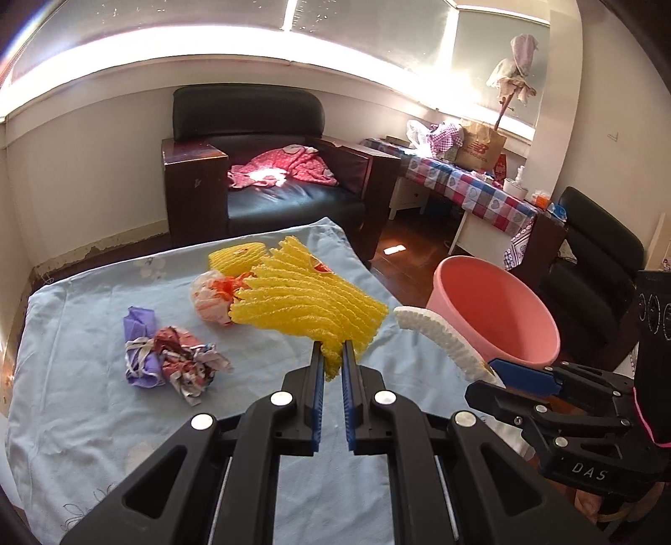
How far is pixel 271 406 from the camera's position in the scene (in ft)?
0.243

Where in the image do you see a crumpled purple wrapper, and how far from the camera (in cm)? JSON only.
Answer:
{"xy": [141, 346], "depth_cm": 18.6}

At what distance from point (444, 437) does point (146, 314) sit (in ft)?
0.939

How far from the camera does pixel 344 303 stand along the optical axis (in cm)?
13.3

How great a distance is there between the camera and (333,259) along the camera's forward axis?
377mm

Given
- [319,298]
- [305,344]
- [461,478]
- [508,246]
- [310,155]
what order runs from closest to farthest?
1. [461,478]
2. [319,298]
3. [305,344]
4. [310,155]
5. [508,246]

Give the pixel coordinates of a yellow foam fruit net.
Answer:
(308, 304)

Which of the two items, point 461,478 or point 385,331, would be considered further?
point 385,331

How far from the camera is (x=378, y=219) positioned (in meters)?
1.117

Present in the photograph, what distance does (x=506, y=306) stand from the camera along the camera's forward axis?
38.6 centimetres

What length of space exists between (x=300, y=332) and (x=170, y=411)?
0.518 feet

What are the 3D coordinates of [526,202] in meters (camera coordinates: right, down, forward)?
(1.151, -0.493, 1.170)

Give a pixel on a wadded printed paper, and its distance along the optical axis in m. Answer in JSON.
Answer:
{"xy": [189, 363], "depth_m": 0.190}

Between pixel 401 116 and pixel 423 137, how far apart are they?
1.311ft

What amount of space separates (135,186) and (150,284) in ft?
3.735

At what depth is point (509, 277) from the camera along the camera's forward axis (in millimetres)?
374

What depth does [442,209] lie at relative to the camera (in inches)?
78.72

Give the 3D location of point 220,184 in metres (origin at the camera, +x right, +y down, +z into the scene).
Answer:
(-0.312, -0.279, 0.629)

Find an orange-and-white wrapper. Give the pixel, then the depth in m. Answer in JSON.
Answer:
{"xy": [212, 296], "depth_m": 0.238}

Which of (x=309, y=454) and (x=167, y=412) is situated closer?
(x=309, y=454)

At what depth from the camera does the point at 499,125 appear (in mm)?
1414
